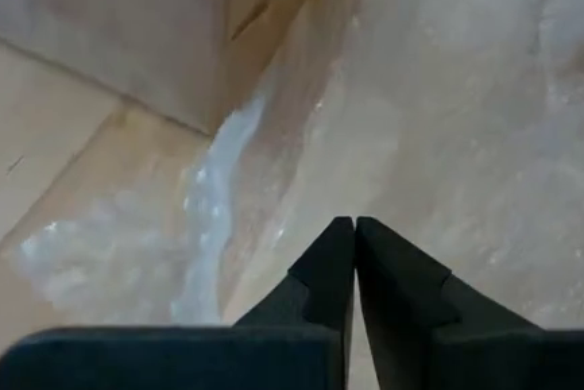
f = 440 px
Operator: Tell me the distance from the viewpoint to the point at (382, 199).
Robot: Approximately 221mm
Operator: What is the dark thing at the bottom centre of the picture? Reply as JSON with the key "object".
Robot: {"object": "your gripper's fingers"}
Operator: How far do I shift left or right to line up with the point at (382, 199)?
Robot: 23mm to the right
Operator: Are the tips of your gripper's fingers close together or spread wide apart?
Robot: Close together
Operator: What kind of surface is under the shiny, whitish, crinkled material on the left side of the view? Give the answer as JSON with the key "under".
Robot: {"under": "a light brown, wood-like surface"}
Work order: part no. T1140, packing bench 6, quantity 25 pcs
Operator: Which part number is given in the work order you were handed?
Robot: The part number is T1140.
